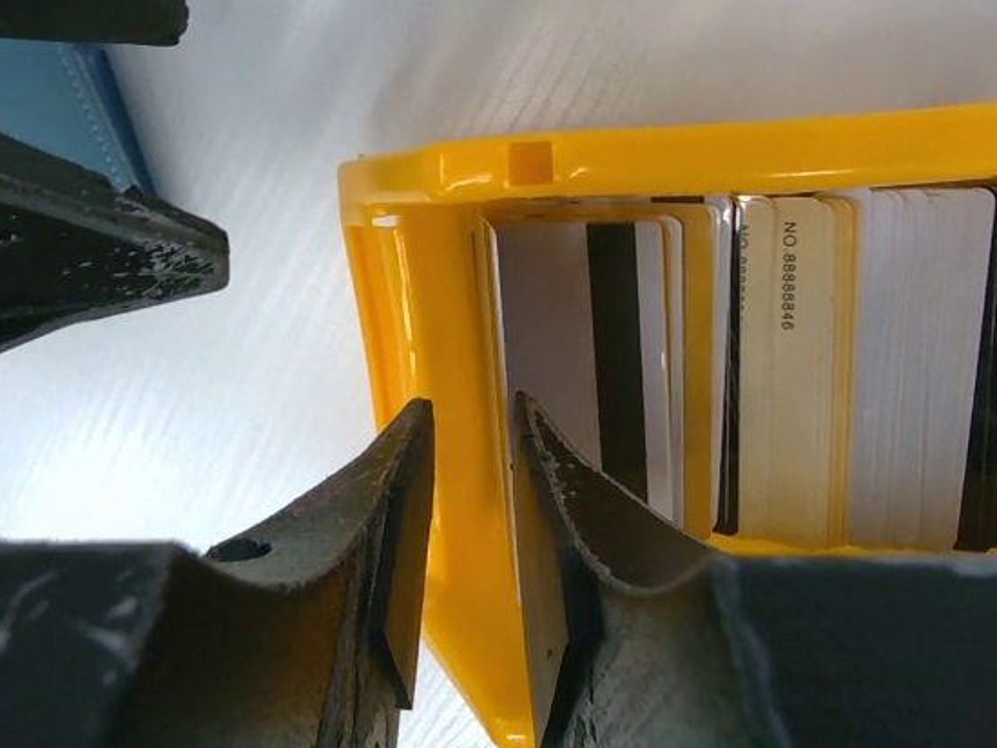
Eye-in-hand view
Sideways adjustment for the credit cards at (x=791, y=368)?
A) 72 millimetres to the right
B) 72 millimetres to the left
A) 72 millimetres to the right
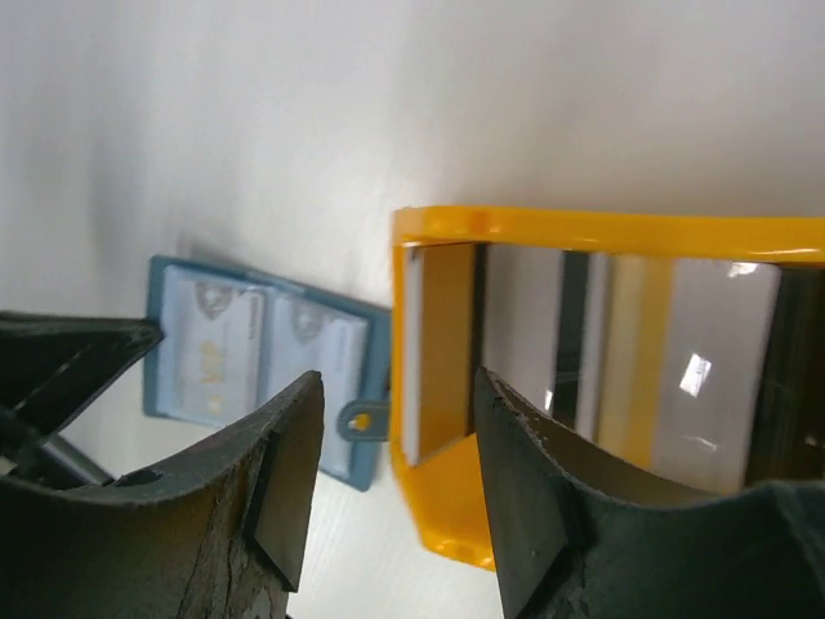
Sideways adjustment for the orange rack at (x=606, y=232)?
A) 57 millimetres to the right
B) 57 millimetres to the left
A) 57 millimetres to the right
